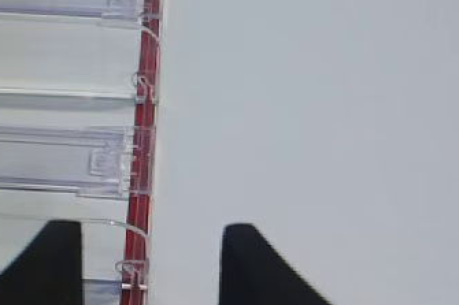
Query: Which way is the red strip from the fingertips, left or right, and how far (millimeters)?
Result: 10 mm to the left
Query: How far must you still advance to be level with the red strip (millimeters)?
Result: About 141 mm
